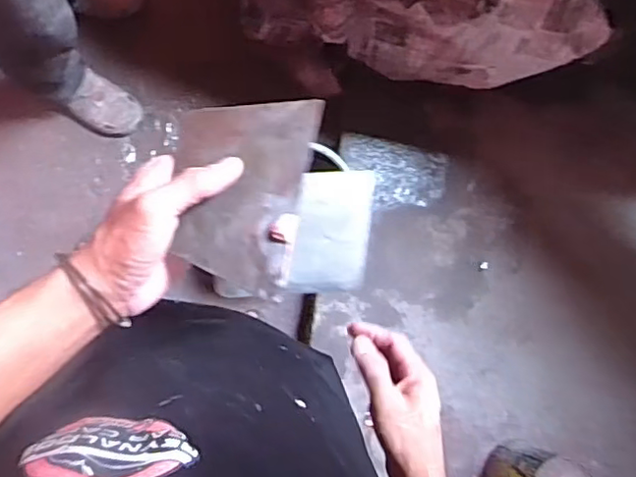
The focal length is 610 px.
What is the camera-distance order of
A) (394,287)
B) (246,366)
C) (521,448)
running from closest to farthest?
(246,366) < (521,448) < (394,287)

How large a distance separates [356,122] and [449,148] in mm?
247

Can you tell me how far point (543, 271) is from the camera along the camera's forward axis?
139.8 centimetres

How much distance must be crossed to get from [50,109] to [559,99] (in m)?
1.146

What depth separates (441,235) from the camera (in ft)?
4.594

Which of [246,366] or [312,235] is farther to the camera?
[312,235]

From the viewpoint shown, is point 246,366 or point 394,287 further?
point 394,287

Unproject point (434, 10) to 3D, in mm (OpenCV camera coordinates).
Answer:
(215, -421, 1153)

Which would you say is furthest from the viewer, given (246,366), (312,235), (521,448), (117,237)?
(521,448)

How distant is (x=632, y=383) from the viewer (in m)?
1.340

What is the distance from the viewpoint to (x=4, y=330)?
1.267ft

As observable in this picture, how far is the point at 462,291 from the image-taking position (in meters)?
1.380

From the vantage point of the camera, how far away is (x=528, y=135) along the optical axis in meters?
1.496

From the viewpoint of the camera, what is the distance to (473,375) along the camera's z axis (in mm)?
1340

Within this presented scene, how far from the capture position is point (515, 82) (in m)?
1.401

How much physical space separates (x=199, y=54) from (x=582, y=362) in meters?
1.167

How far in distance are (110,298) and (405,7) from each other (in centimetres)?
96.1

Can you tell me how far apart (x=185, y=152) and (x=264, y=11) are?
112.4 centimetres

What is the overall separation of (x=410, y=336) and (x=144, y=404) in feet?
3.414

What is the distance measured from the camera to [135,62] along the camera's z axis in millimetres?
1615

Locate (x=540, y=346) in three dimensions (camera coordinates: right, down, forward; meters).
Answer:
(0.491, 0.241, 1.366)

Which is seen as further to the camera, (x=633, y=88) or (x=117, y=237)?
(x=633, y=88)

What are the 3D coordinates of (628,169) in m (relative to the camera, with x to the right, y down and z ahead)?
(0.685, -0.152, 1.380)
